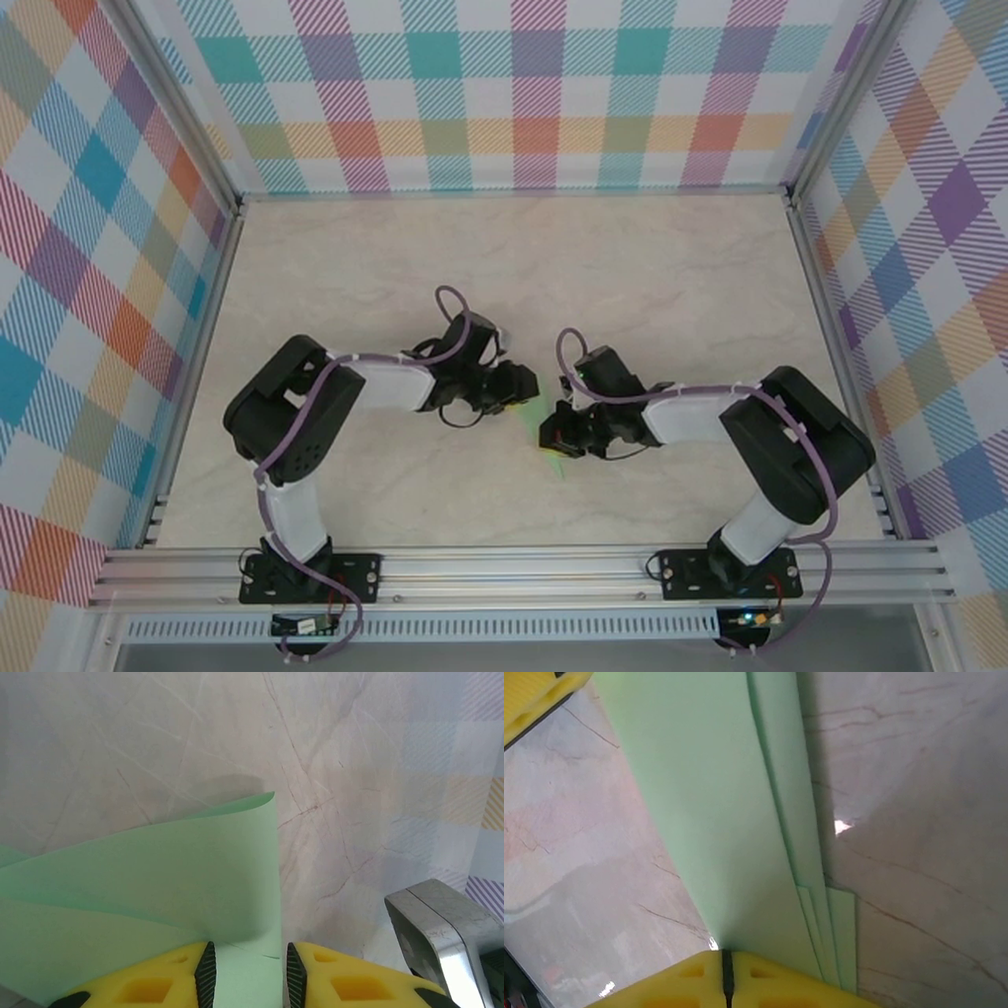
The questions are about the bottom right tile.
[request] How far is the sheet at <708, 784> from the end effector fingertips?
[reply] 47 millimetres
